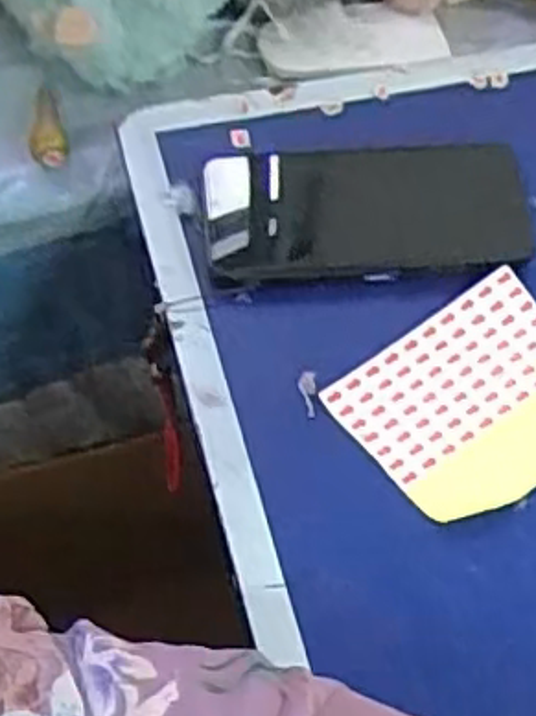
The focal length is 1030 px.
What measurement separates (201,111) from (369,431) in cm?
20.1

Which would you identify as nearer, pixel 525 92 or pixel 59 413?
pixel 525 92

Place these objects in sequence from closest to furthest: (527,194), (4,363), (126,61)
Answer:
(527,194)
(126,61)
(4,363)

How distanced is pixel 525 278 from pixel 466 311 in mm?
38

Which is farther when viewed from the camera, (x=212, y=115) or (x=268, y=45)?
(x=268, y=45)

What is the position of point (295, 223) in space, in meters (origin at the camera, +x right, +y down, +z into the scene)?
(0.015, -0.067, 0.554)

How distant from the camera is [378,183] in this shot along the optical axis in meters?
0.554

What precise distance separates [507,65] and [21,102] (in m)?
0.271

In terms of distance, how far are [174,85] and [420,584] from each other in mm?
318

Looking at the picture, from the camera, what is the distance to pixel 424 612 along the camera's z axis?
426 mm

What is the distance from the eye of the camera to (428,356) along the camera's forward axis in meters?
0.501

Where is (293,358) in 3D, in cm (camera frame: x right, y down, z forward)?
(1.3, 0.1, 49.6)

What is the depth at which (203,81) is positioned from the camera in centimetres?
63.3

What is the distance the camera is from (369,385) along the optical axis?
0.489 m

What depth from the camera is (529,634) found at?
16.65 inches

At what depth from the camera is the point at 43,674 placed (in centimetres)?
34.4

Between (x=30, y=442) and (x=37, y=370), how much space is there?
7.5cm

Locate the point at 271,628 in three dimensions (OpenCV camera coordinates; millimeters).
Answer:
(1, 114, 423)

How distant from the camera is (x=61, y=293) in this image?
2.031 ft

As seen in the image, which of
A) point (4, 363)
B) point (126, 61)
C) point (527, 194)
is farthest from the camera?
point (4, 363)

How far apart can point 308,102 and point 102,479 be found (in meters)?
0.400

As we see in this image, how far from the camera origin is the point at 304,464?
0.470 m

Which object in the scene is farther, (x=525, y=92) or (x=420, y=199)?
(x=525, y=92)
